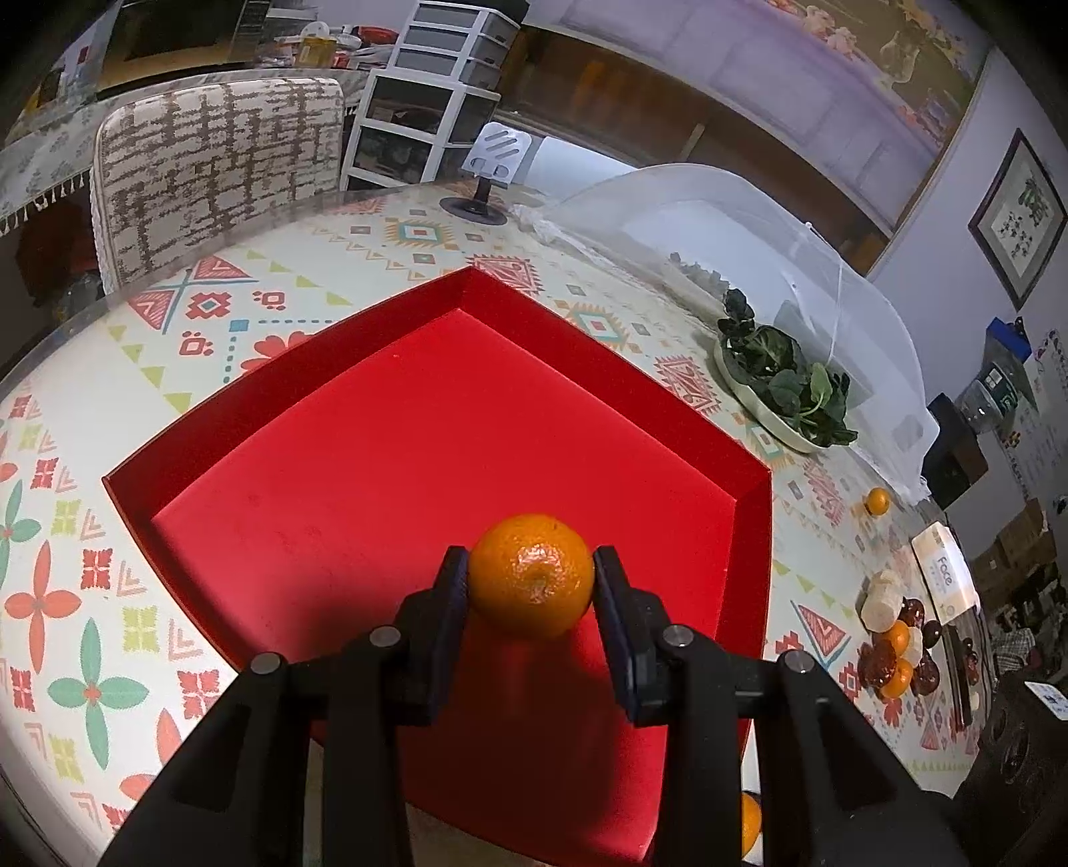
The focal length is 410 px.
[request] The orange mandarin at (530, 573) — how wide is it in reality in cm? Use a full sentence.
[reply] The orange mandarin at (530, 573) has a width of 3.5 cm.
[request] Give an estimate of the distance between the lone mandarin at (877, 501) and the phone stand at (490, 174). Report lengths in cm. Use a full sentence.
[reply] The vector from the lone mandarin at (877, 501) to the phone stand at (490, 174) has a length of 56.8 cm.
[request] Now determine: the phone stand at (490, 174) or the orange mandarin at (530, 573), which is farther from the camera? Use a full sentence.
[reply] Of the two, the phone stand at (490, 174) and the orange mandarin at (530, 573), the farther is the phone stand.
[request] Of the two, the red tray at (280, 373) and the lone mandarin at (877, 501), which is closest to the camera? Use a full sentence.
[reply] Between the lone mandarin at (877, 501) and the red tray at (280, 373), the nearer to the camera turns out to be the red tray.
